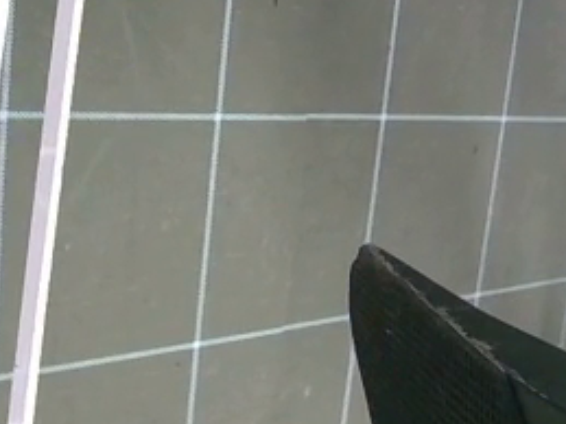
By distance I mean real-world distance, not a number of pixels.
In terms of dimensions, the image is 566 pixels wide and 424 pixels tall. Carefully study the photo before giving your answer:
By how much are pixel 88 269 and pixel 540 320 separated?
0.355 metres

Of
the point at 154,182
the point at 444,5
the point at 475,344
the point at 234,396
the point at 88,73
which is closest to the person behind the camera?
the point at 475,344

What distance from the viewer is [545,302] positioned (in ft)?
1.991

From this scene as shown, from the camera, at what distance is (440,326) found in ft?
0.358

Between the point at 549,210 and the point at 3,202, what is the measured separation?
1.250 feet

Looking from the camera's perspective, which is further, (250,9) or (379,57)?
(379,57)

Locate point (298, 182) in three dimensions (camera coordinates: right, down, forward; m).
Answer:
(0.007, -0.015, 0.432)

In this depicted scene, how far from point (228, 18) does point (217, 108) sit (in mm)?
40

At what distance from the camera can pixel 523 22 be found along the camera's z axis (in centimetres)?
52.4

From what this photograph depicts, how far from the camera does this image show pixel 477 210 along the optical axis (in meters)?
0.535

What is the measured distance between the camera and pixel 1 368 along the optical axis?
343mm

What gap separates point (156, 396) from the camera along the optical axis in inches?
15.84

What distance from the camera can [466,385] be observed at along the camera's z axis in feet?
0.326

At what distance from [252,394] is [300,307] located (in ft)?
0.166

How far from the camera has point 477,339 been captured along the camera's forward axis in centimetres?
10.4

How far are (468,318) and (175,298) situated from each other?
293mm

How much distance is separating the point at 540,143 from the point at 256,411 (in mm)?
253

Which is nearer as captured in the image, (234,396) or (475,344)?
(475,344)

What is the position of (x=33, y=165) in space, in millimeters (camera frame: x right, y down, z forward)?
(-99, -19, 332)

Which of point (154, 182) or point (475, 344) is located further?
point (154, 182)

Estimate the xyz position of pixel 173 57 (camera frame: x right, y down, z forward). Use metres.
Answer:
(-0.047, -0.067, 0.366)

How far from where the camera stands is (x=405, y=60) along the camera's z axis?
0.464 m

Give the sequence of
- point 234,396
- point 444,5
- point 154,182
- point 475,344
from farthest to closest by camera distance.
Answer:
point 444,5
point 234,396
point 154,182
point 475,344
